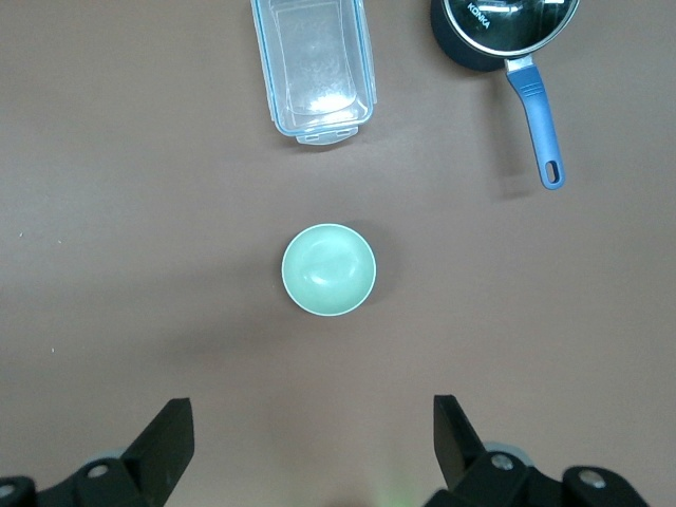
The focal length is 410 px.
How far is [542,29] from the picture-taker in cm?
50.4

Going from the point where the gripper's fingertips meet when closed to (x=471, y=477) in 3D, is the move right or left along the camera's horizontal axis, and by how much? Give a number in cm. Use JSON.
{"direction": "right", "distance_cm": 4.3}

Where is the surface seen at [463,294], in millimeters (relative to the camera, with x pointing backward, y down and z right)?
(-642, 61, 192)

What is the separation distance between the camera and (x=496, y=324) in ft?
2.125

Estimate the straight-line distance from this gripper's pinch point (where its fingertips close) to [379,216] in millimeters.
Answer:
483

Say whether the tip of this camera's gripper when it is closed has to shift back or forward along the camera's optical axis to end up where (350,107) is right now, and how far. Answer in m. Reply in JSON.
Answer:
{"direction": "forward", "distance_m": 0.398}

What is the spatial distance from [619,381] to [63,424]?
91.8 centimetres

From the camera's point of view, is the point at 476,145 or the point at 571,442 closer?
the point at 476,145

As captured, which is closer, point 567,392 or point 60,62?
point 60,62

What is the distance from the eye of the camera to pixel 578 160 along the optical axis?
0.606m

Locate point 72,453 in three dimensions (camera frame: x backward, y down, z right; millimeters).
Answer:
(-681, 334, -451)

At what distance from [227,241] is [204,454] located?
36.3cm

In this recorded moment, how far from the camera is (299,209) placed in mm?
626

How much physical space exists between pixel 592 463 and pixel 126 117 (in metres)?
0.925

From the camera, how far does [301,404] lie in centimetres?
67.1

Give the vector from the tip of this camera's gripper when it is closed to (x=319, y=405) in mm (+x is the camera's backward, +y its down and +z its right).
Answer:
(-507, 187, -24)

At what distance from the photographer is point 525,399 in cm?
66.4

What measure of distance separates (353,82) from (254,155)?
0.179m

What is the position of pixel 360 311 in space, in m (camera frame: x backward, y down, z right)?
(-0.648, 0.088, 0.032)

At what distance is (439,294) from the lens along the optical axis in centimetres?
64.3

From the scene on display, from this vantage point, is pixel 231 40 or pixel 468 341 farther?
pixel 468 341

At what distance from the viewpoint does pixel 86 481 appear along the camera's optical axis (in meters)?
0.100

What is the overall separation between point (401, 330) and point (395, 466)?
0.783ft

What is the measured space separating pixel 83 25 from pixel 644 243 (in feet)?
2.934

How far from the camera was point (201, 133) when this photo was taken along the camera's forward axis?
0.605m
